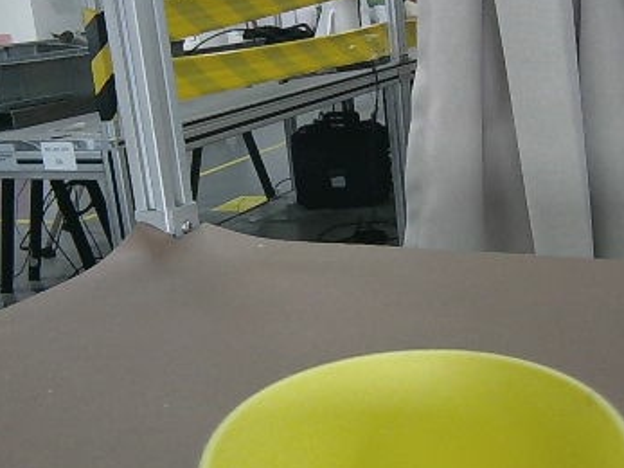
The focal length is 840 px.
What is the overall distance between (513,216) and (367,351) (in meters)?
0.689

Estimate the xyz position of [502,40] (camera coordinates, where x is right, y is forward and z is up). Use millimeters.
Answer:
(221, 948, 224)

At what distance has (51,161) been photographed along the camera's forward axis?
60.09 inches

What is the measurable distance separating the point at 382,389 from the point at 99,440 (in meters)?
0.214

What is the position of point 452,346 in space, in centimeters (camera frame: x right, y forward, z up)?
(6.5, 38.6, -5.2)

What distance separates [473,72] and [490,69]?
2.0cm

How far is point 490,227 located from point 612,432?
3.112 feet

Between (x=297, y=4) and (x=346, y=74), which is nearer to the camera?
(x=297, y=4)

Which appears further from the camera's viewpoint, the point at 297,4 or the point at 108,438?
the point at 297,4

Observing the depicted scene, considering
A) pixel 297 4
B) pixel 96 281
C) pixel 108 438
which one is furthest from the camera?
pixel 297 4

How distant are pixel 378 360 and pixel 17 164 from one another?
152.2 cm

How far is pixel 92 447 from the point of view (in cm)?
34.3

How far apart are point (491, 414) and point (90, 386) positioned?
27.6cm

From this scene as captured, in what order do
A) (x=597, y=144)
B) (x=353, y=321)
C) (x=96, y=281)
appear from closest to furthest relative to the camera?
1. (x=353, y=321)
2. (x=96, y=281)
3. (x=597, y=144)

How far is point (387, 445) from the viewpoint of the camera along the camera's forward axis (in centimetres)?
16.4

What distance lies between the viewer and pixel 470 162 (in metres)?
1.045

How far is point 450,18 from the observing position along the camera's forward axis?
1.000 meters

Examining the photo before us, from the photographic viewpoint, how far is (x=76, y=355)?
1.432 feet

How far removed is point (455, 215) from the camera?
107.1 centimetres

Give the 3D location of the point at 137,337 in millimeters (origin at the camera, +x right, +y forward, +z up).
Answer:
(-91, 450, -54)

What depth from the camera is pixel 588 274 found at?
45.3 cm

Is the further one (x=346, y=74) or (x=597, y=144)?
(x=346, y=74)

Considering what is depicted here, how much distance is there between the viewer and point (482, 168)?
1046mm
